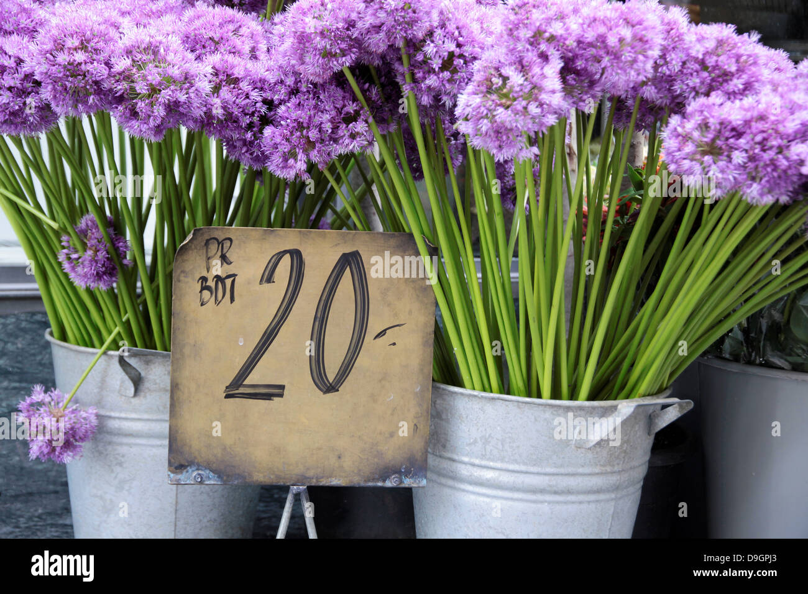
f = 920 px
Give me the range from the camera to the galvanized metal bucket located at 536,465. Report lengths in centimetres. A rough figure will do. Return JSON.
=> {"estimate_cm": 88}
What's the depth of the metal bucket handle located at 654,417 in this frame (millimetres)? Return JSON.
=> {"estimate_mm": 920}
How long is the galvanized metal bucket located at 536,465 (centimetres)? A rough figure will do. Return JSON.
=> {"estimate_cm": 28}
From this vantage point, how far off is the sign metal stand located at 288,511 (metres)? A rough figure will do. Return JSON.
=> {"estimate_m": 0.96}
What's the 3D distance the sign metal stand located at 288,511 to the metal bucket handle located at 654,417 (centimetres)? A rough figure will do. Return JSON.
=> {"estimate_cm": 39}
